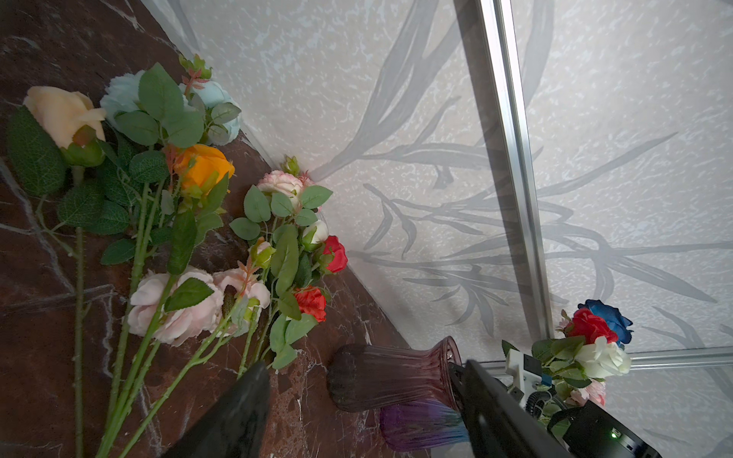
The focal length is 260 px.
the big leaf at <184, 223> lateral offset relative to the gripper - Left by 0.18 metres.
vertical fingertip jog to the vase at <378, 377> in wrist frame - Down by 0.30 metres.
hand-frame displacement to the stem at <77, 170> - Left by 0.24 metres / up by 0.03 metres / forward by 0.16 metres.
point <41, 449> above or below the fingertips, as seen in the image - Below.
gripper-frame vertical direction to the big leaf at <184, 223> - Down.
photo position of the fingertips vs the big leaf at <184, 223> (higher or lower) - Lower.
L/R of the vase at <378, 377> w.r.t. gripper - Right.
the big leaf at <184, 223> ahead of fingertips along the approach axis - 0.17 metres.
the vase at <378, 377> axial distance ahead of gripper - 0.21 metres.
